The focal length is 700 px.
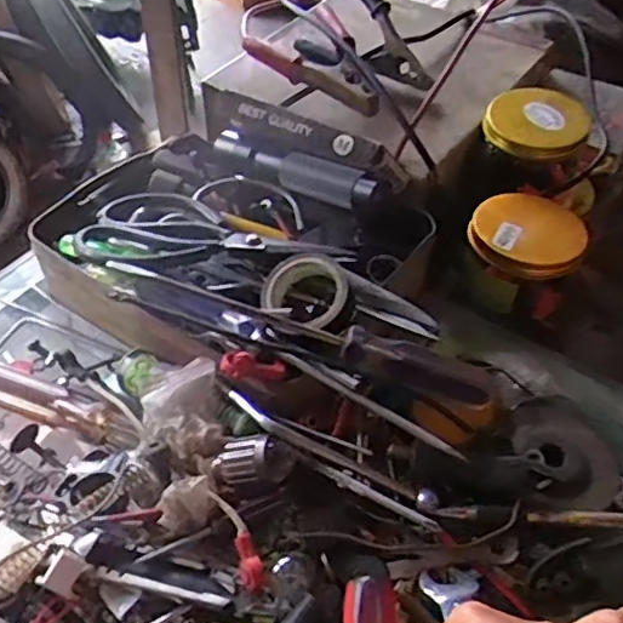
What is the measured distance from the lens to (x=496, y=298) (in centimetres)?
53.8

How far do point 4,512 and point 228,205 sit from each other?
0.268 m

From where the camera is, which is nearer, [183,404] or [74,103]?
[183,404]

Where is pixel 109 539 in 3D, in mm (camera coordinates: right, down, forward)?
(-114, 129, 394)

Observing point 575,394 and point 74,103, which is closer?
point 575,394

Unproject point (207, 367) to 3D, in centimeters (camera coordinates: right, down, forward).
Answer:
(-6.4, 3.5, 43.1)

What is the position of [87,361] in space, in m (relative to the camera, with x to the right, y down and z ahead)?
(-0.159, 0.036, 0.497)

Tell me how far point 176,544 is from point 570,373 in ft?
0.998

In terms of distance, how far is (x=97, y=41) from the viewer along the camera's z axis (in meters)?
2.625

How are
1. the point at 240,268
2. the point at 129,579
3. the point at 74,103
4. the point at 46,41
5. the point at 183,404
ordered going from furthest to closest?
the point at 74,103
the point at 46,41
the point at 240,268
the point at 183,404
the point at 129,579

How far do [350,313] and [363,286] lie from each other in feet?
0.063

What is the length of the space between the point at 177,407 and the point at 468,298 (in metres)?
0.252

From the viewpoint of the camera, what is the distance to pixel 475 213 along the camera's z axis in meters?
0.542

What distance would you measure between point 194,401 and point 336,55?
1.182 ft

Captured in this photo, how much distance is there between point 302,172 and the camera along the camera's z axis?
1.738ft

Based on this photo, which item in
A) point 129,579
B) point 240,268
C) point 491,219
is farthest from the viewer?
point 491,219

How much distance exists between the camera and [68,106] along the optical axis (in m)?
2.337

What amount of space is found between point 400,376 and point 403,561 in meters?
0.105

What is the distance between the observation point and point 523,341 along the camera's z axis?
0.543 m

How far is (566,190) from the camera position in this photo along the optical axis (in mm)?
612

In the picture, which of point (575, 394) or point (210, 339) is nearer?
point (210, 339)

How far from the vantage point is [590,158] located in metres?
0.645

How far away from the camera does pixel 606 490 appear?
441mm
